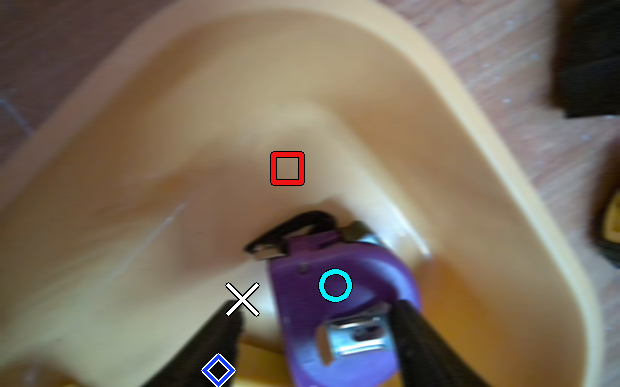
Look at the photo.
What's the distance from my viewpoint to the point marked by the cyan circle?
8.8 cm

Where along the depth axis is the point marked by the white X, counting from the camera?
11.8 cm

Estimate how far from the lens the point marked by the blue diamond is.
7.9 cm

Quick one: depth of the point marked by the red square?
10.9 cm

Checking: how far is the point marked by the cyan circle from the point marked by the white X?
5.9 cm

